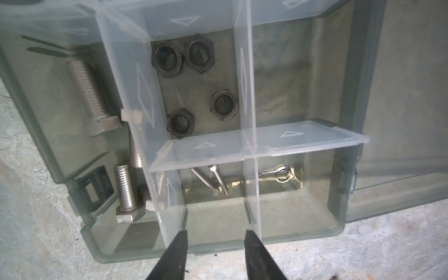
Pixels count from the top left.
> Is the organiser case near (339,229) positioned less than 2 in from the arm's fingertips?
A: Yes
B: No
B: No
